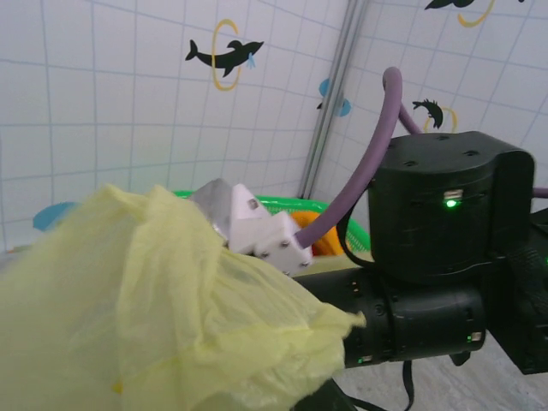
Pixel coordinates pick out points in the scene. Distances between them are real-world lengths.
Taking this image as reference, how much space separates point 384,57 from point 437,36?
0.403 feet

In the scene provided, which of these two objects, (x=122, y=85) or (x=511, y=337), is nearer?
(x=511, y=337)

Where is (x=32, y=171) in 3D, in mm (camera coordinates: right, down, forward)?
(-369, -55, 511)

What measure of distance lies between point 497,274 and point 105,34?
0.57m

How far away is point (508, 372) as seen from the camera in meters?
0.51

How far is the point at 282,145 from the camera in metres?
0.87

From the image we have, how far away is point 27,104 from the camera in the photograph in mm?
470

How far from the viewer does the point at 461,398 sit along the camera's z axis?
445mm

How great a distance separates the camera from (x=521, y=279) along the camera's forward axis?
0.16 meters

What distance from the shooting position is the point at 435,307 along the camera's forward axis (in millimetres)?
170

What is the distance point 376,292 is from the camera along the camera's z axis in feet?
0.59

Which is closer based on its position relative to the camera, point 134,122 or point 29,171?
point 29,171

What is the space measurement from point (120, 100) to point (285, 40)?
38.2 cm

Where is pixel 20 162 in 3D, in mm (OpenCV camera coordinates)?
(-376, -67, 495)

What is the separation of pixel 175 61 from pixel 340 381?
1.866 feet

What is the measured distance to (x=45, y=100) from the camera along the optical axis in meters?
0.48

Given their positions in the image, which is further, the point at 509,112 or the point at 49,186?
the point at 509,112
